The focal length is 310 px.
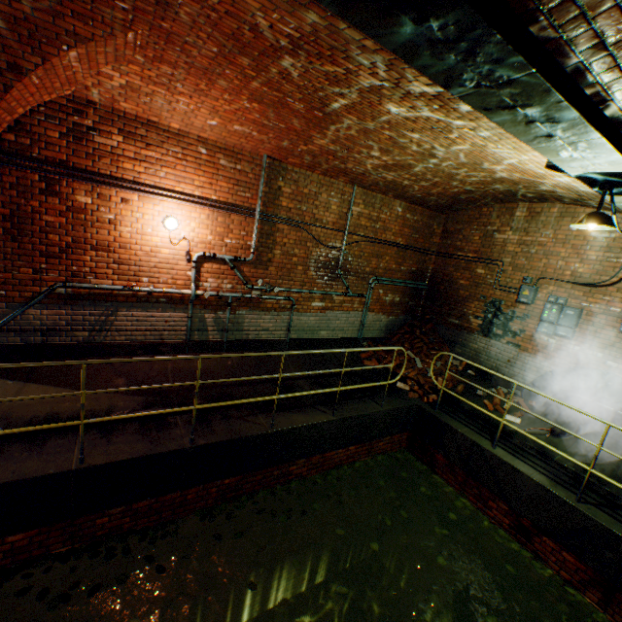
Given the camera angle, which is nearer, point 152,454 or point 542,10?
point 542,10

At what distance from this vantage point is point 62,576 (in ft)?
13.0

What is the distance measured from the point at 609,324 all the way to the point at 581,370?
1.02 meters

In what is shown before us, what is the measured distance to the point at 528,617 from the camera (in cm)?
503

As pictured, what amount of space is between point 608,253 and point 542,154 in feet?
14.7

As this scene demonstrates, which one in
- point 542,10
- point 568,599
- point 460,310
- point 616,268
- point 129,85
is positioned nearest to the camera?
point 542,10

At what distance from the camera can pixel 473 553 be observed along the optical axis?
580cm

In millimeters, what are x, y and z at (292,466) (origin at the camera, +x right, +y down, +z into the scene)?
(-338, 2761, 5539)

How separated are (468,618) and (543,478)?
3275 mm

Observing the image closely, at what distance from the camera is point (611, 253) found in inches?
236

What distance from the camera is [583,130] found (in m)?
2.57

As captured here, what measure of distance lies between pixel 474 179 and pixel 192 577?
343 inches

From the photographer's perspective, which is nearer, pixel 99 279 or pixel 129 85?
pixel 129 85

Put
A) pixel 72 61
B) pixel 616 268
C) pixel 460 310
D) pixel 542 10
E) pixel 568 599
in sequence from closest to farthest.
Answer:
pixel 542 10
pixel 72 61
pixel 568 599
pixel 616 268
pixel 460 310

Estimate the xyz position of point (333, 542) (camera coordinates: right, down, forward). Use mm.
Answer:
(502, 5098, 6840)

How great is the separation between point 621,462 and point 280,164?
27.0ft

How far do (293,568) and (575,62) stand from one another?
27.5ft

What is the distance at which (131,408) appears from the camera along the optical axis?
473 cm

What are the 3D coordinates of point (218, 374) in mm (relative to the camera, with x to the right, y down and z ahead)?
(-1809, 1241, 6062)

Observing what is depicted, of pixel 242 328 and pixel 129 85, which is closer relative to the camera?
pixel 129 85

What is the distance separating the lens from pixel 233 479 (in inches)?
195

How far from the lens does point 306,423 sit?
5.37m

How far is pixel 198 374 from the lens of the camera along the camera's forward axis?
4176 millimetres
